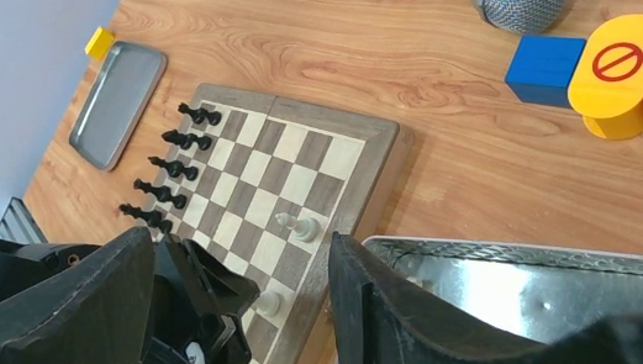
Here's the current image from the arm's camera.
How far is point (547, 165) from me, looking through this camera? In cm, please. 34.6 centimeters
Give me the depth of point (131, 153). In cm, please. 69.2 centimeters
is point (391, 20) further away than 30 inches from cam no
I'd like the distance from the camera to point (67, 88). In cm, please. 91.1 centimeters
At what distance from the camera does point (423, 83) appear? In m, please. 0.426 meters
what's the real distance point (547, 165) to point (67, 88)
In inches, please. 33.0 inches
